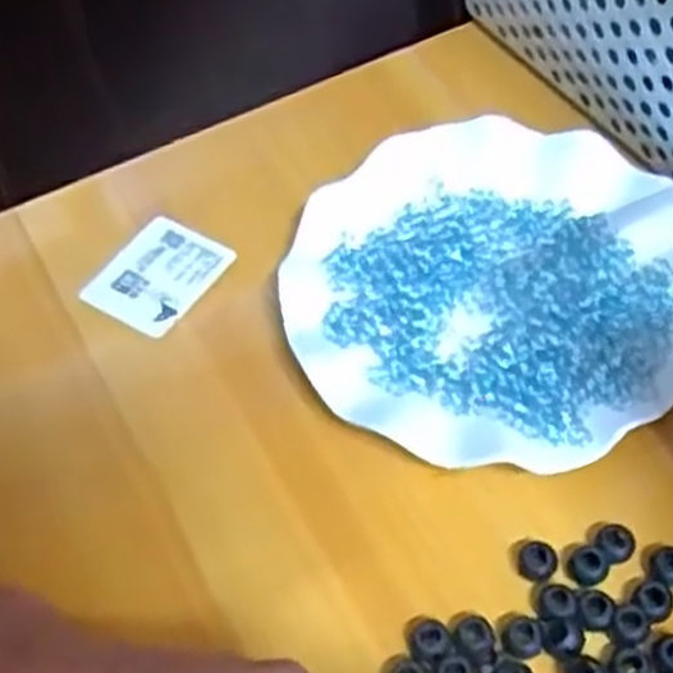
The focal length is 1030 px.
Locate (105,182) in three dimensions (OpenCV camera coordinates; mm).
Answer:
(-115, -76, 540)

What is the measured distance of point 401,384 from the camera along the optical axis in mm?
429

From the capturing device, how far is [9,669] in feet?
0.887

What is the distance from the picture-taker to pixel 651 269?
0.444 metres

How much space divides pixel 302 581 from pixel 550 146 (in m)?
0.238

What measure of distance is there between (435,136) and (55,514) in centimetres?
24.6

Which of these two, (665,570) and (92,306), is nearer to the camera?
(665,570)

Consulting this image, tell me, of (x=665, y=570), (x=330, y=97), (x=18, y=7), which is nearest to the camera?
(x=665, y=570)

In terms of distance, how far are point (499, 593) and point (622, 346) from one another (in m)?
0.115

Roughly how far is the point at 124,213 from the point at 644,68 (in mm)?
263

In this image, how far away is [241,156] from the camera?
0.557 m

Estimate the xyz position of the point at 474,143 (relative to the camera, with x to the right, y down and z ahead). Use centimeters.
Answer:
(6.6, -9.1, 49.6)

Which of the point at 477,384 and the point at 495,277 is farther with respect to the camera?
the point at 495,277

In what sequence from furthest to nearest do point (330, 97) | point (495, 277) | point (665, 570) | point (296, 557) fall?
1. point (330, 97)
2. point (495, 277)
3. point (296, 557)
4. point (665, 570)

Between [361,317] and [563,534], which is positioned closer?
[563,534]

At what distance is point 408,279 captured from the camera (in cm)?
45.8

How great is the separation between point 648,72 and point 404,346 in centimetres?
16.1

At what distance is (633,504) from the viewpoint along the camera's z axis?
394 millimetres

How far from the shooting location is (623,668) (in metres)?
0.353

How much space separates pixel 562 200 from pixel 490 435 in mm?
135

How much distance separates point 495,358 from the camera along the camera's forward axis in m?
0.429

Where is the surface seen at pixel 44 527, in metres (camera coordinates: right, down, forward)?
(-0.124, 0.082, 0.444)

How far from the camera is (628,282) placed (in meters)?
0.443
